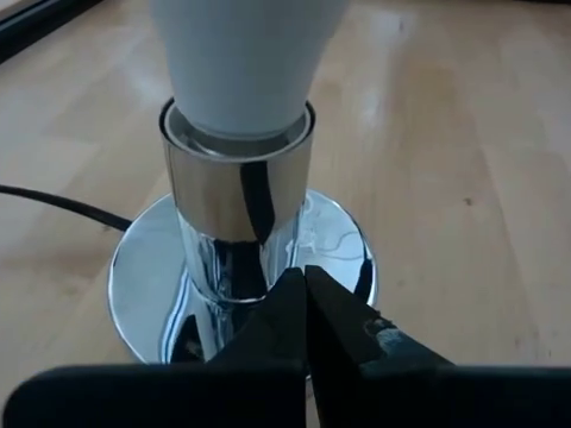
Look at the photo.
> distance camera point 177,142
8.8 cm.
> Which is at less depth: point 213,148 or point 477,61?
Point 213,148.
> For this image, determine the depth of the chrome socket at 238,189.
9.2 cm.
